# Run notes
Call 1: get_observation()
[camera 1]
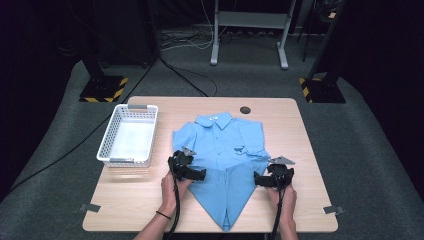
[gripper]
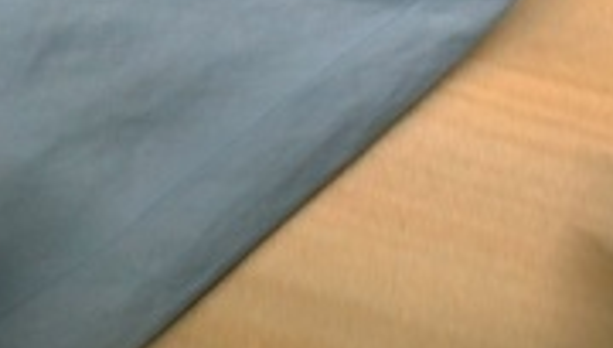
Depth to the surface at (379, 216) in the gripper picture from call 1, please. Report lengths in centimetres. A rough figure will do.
around 11 cm
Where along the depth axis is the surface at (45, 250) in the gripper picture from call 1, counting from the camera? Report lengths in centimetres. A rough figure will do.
around 10 cm
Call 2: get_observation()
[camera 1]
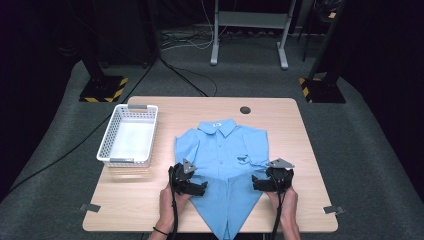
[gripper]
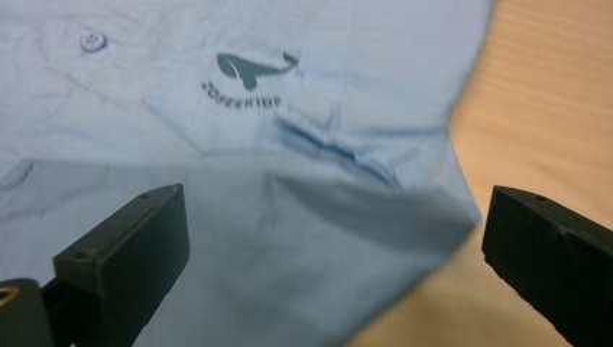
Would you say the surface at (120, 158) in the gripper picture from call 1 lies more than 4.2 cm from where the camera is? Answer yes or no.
yes
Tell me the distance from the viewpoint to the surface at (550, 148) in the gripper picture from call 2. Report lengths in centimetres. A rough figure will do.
around 15 cm
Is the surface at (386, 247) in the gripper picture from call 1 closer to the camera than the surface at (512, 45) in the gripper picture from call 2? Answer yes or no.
yes
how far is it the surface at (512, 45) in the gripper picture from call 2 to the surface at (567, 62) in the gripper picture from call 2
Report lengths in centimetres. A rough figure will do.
around 3 cm
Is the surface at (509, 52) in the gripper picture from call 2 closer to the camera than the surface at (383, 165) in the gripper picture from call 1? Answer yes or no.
no
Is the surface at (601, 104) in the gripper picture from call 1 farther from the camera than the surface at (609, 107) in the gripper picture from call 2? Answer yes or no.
no
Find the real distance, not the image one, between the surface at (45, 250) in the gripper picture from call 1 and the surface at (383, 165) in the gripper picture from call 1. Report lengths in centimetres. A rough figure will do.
around 5 cm
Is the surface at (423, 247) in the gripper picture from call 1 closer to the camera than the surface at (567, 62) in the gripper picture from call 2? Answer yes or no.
yes
